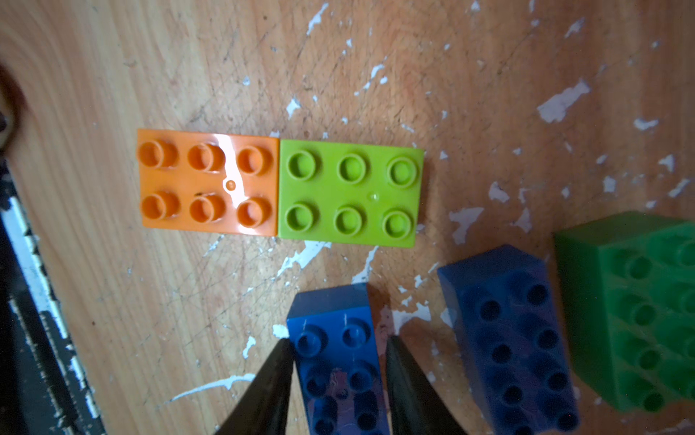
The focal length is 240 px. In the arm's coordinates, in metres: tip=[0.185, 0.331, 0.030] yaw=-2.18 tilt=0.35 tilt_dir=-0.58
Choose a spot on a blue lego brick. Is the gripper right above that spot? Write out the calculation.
Blue lego brick: pixel (329, 318)
Going straight down, the gripper lands at: (342, 352)
Error right in the picture ≈ -0.004 m
Error up in the picture ≈ 0.017 m
Picture right, in the arm's axes = (cos(yaw), sin(yaw)) = (cos(-2.18), sin(-2.18)) = (-0.572, -0.820)
Picture up, in the arm's axes = (-sin(yaw), cos(yaw)) = (0.820, -0.572)
Move = error right × picture right + error up × picture up = -0.004 × (-0.572, -0.820) + 0.017 × (0.820, -0.572) = (0.016, -0.006) m
Target = tip + move = (0.185, 0.331) + (0.016, -0.006) = (0.201, 0.325) m
Distance to move = √(0.016² + (-0.006)²) = 0.017 m
Lined up (within 0.02 m)? 0.017 < 0.02, so yes
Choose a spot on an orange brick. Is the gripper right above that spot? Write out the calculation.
Orange brick: pixel (208, 177)
Going straight down, the gripper lands at: (342, 352)
Error right in the picture ≈ -0.047 m
Error up in the picture ≈ 0.062 m
Picture right, in the arm's axes = (cos(yaw), sin(yaw)) = (cos(-2.18), sin(-2.18)) = (-0.572, -0.820)
Picture up, in the arm's axes = (-sin(yaw), cos(yaw)) = (0.820, -0.572)
Move = error right × picture right + error up × picture up = -0.047 × (-0.572, -0.820) + 0.062 × (0.820, -0.572) = (0.078, 0.003) m
Target = tip + move = (0.185, 0.331) + (0.078, 0.003) = (0.263, 0.334) m
Distance to move = √(0.078² + 0.003²) = 0.078 m
Lined up (within 0.02 m)? 0.078 ≥ 0.02, so no
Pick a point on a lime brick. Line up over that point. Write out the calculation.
Lime brick: pixel (348, 186)
Going straight down, the gripper lands at: (342, 352)
Error right in the picture ≈ 0.002 m
Error up in the picture ≈ 0.060 m
Picture right, in the arm's axes = (cos(yaw), sin(yaw)) = (cos(-2.18), sin(-2.18)) = (-0.572, -0.820)
Picture up, in the arm's axes = (-sin(yaw), cos(yaw)) = (0.820, -0.572)
Move = error right × picture right + error up × picture up = 0.002 × (-0.572, -0.820) + 0.060 × (0.820, -0.572) = (0.048, -0.036) m
Target = tip + move = (0.185, 0.331) + (0.048, -0.036) = (0.233, 0.295) m
Distance to move = √(0.048² + (-0.036)²) = 0.060 m
Lined up already (within 0.02 m)? 0.060 ≥ 0.02, so no
